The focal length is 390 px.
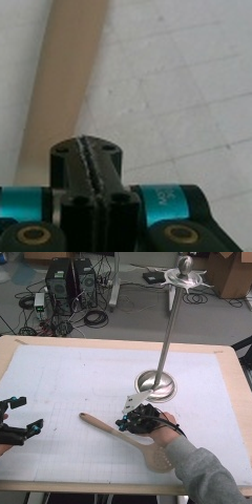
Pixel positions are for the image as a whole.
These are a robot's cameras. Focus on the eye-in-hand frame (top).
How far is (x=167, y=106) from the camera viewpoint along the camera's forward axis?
0.552 feet

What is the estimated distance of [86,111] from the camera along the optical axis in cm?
15.9

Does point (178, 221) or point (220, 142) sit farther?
point (220, 142)

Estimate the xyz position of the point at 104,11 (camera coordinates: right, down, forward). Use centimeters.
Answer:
(-1.0, -5.0, 18.0)

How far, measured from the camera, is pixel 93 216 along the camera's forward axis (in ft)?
0.235

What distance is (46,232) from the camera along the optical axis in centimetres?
6.5

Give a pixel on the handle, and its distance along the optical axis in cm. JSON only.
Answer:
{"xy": [66, 57], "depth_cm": 16.0}

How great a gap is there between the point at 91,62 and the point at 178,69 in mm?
38

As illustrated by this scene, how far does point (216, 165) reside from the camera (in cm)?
15.9

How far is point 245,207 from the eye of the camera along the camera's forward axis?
0.153m

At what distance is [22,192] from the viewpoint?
3.00 inches

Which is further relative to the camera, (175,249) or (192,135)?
(192,135)

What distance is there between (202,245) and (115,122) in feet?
0.315

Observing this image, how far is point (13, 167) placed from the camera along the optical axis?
141 millimetres

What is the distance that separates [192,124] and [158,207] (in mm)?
93

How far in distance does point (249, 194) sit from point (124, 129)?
0.052 m

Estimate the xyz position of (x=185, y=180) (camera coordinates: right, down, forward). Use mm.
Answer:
(21, 21, 153)

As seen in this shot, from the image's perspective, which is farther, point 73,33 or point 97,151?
point 73,33
